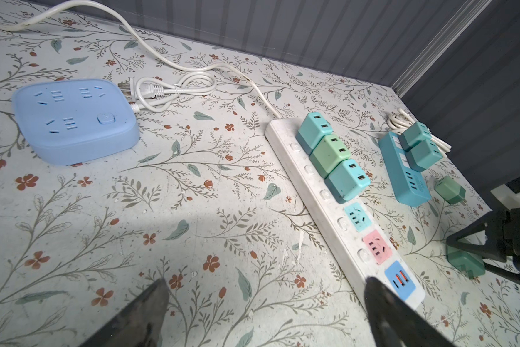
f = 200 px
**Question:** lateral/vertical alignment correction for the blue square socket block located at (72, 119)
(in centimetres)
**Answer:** 20.7 centimeters to the left / 4.3 centimeters up.

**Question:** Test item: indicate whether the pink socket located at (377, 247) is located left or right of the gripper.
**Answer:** Right.

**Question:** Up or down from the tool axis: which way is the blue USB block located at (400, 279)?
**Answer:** Down.

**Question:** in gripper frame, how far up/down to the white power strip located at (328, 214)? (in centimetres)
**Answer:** 7.2 centimeters down.

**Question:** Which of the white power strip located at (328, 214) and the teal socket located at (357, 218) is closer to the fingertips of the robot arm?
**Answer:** The white power strip.

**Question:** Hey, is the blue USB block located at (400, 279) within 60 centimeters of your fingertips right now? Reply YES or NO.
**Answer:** YES.

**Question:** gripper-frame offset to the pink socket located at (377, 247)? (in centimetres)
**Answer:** 15.0 centimeters to the right / 10.7 centimeters down / 13.1 centimeters forward.

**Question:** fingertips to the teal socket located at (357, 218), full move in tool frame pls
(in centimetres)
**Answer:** 13.0 centimeters to the right / 8.5 centimeters down / 15.9 centimeters forward.

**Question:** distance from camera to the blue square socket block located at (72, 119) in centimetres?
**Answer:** Around 21.4 centimeters.

